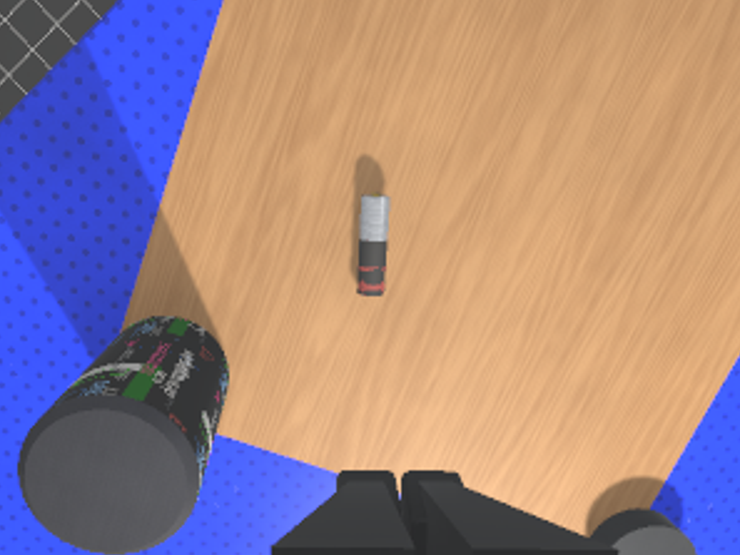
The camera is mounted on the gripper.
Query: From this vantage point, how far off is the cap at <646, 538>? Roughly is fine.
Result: 0.37 m.
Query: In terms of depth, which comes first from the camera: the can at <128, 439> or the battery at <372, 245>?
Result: The can.
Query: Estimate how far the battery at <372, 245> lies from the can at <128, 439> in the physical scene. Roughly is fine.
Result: 0.16 m.
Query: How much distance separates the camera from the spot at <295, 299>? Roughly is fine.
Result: 0.34 m.
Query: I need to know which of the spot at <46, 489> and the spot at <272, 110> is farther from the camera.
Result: The spot at <272, 110>.
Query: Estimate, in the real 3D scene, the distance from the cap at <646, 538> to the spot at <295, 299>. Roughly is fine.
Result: 0.25 m.
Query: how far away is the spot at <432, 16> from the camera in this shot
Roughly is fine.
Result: 0.32 m.
